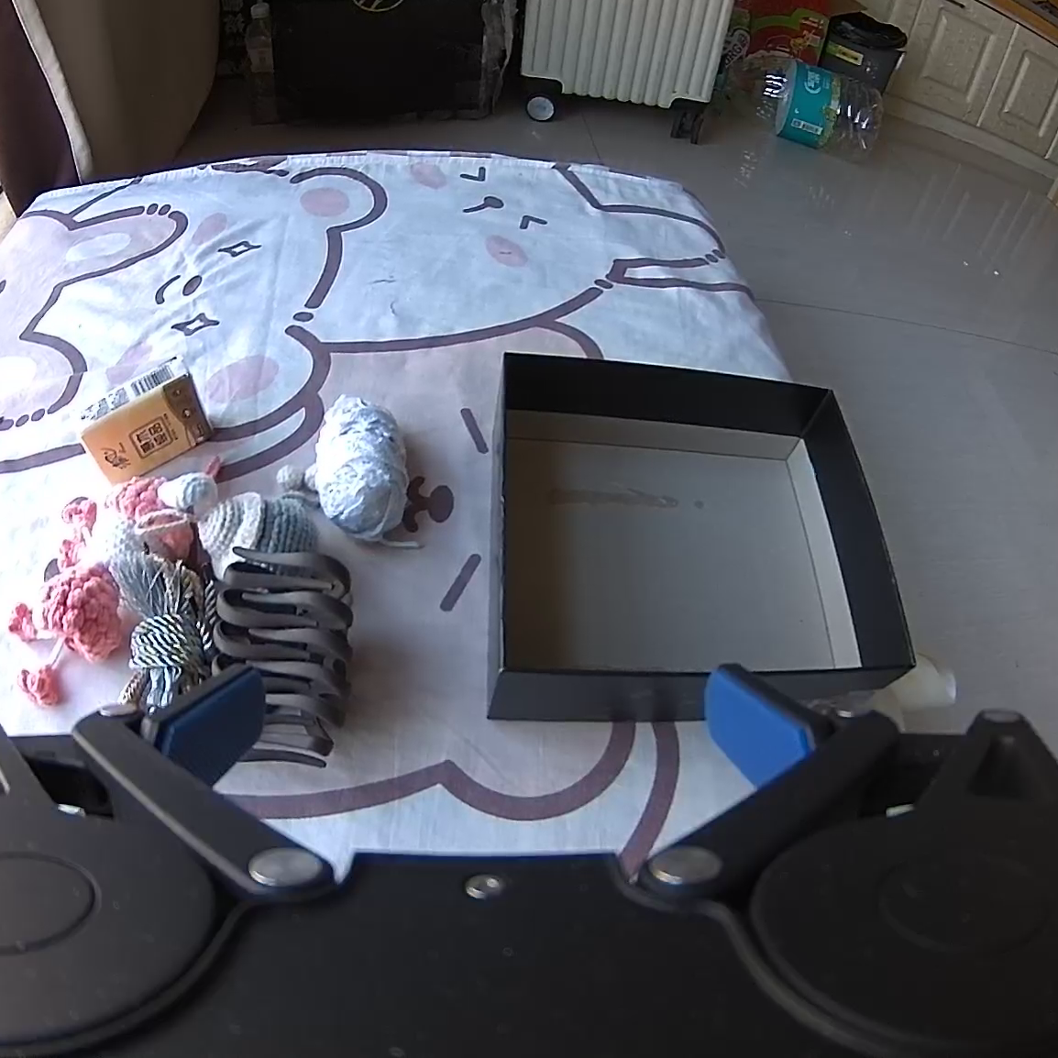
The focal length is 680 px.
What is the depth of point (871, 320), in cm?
80.7
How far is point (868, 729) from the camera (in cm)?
7.5
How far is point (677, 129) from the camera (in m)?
1.056
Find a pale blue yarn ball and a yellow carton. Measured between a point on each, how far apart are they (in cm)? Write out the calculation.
Pale blue yarn ball: at (363, 458), depth ≈ 34.2 cm
Yellow carton: at (145, 428), depth ≈ 35.1 cm
Difference in the image plane ≈ 13.3 cm
Depth difference = 35.1 - 34.2 = 0.9 cm
Straight-line distance = sqrt(difference in the image plane^2 + depth difference^2) = sqrt(13.3^2 + 0.9^2) = 13.3 cm
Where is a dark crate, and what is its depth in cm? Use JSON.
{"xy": [386, 41], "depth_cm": 88.7}
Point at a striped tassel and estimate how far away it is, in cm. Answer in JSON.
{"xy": [168, 633], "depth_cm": 28.8}
